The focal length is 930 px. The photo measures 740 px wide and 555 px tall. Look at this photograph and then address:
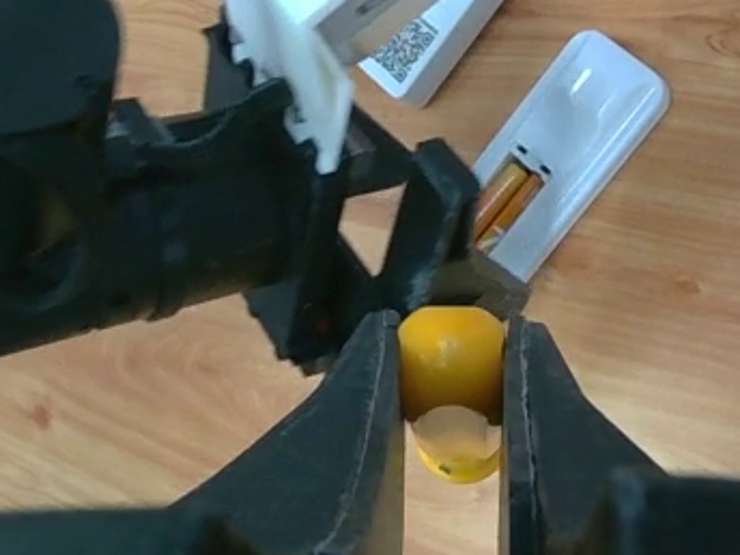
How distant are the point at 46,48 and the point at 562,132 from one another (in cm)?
22.4

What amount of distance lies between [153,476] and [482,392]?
0.394m

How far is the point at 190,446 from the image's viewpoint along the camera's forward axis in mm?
478

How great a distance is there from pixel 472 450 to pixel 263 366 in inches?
13.02

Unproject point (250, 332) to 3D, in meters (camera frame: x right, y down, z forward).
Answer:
(-0.057, 0.026, 0.464)

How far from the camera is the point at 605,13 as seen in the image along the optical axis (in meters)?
0.375

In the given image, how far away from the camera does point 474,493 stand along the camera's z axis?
0.387 m

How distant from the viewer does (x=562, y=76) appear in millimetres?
361

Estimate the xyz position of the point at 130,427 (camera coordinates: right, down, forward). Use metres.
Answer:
(-0.125, 0.078, 0.504)

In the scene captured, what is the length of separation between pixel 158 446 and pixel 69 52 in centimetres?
33.7

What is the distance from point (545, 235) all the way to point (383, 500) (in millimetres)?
281

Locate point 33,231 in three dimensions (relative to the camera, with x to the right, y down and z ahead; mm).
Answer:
(-73, -10, 207)

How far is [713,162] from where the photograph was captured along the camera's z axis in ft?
1.129

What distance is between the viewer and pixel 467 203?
0.242 meters

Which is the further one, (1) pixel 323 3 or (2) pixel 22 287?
(2) pixel 22 287

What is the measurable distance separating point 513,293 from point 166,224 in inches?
5.00

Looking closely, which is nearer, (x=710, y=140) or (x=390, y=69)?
(x=710, y=140)

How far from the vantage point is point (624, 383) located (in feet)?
1.165

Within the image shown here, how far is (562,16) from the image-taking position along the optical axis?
38.6 cm

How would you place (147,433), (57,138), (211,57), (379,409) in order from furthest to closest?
1. (147,433)
2. (211,57)
3. (57,138)
4. (379,409)

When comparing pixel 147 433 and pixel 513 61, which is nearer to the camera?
pixel 513 61

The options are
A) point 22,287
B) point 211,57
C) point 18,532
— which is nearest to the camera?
point 18,532

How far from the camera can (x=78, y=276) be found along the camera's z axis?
0.240 metres
